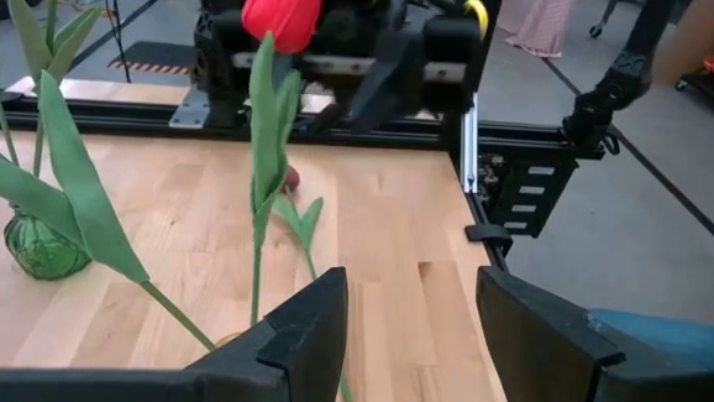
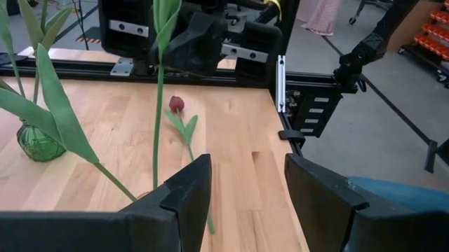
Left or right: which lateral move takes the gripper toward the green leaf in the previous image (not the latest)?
left
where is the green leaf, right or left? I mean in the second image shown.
left
